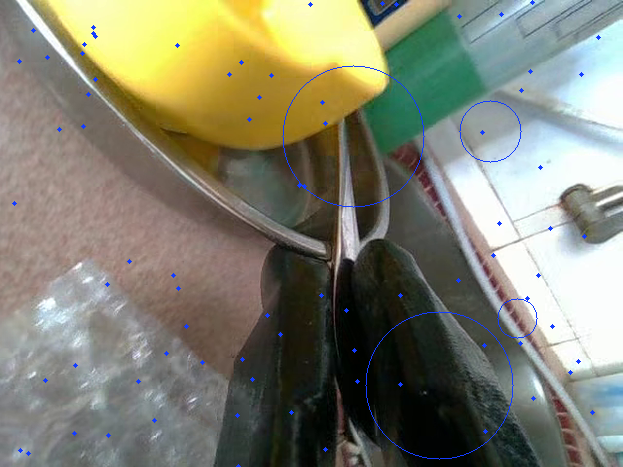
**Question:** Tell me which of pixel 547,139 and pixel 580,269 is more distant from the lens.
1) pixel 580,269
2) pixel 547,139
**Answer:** 1)

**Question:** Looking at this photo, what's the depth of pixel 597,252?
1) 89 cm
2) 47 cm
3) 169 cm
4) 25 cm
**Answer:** 2)

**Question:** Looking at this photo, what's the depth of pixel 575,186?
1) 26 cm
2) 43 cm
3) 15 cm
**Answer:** 2)

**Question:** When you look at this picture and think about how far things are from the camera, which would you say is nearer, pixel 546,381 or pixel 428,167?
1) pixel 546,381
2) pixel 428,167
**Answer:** 2)

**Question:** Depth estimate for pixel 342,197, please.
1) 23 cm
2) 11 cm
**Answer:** 2)

